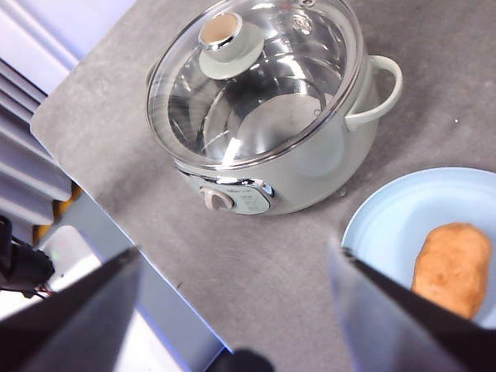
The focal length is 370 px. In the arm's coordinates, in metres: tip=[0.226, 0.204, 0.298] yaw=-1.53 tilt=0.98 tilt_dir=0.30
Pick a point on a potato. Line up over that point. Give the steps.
Potato: at (450, 276)
Where the gripper would land: (340, 358)
Offset right in the image ~ 0.104 m
Offset up in the image ~ 0.050 m
Image right, in the arm's axes = (cos(yaw), sin(yaw)) = (cos(-1.53), sin(-1.53)) = (0.041, -0.999)
Image up, in the arm's axes = (-sin(yaw), cos(yaw)) = (0.999, 0.041)
Move = offset right * image right + offset up * image up = 0.104 * (0.041, -0.999) + 0.050 * (0.999, 0.041) = (0.054, -0.102) m
Target = tip + move = (0.226, 0.204) + (0.054, -0.102) = (0.280, 0.102) m
Distance to move = sqrt(0.054**2 + (-0.102)**2) = 0.115 m
Lined up already (within 0.02 m)? 0.115 >= 0.02, so no
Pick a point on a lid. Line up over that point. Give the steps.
Lid: at (259, 70)
Where the gripper would land: (340, 358)
Offset right in the image ~ -0.046 m
Offset up in the image ~ 0.336 m
Image right, in the arm's axes = (cos(yaw), sin(yaw)) = (cos(-1.53), sin(-1.53)) = (0.041, -0.999)
Image up, in the arm's axes = (-sin(yaw), cos(yaw)) = (0.999, 0.041)
Move = offset right * image right + offset up * image up = -0.046 * (0.041, -0.999) + 0.336 * (0.999, 0.041) = (0.334, 0.060) m
Target = tip + move = (0.226, 0.204) + (0.334, 0.060) = (0.560, 0.264) m
Distance to move = sqrt(0.334**2 + 0.060**2) = 0.339 m
Lined up already (within 0.02 m)? 0.339 >= 0.02, so no
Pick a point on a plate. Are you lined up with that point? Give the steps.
Plate: at (388, 229)
Where the gripper would land: (340, 358)
Offset right in the image ~ 0.069 m
Offset up in the image ~ 0.118 m
Image right, in the arm's axes = (cos(yaw), sin(yaw)) = (cos(-1.53), sin(-1.53)) = (0.041, -0.999)
Image up, in the arm's axes = (-sin(yaw), cos(yaw)) = (0.999, 0.041)
Move = offset right * image right + offset up * image up = 0.069 * (0.041, -0.999) + 0.118 * (0.999, 0.041) = (0.121, -0.064) m
Target = tip + move = (0.226, 0.204) + (0.121, -0.064) = (0.347, 0.140) m
Distance to move = sqrt(0.121**2 + (-0.064)**2) = 0.137 m
Lined up (within 0.02 m)? 0.137 >= 0.02, so no
